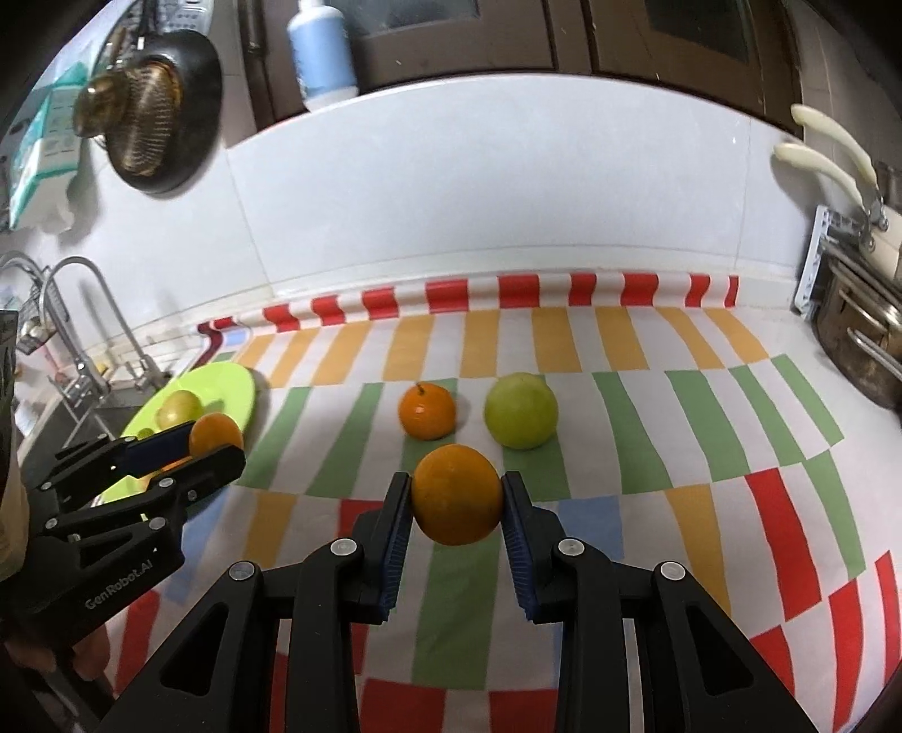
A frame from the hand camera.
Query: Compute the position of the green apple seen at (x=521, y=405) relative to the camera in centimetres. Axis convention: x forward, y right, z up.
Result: 20.7, 3.9, -1.0
